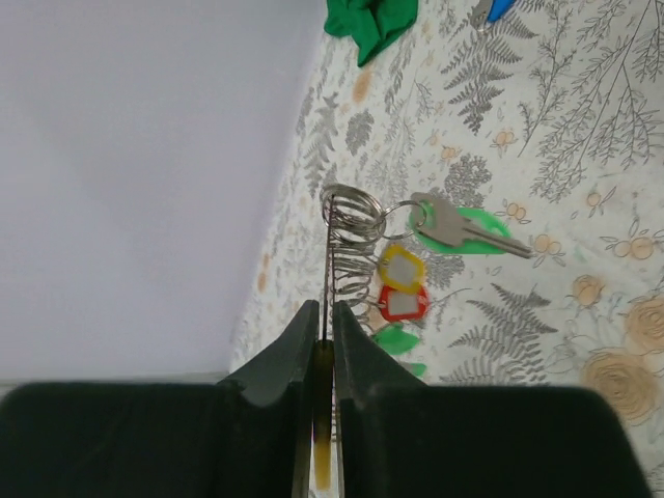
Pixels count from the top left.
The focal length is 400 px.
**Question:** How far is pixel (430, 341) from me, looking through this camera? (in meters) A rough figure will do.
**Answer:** 0.36 m

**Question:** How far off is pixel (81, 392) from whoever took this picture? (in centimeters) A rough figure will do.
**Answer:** 3 cm

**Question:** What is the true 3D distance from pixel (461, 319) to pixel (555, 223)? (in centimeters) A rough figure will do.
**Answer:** 11 cm

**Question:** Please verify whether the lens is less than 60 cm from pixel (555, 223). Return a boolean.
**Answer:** true

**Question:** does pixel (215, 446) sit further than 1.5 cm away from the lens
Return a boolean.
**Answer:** true

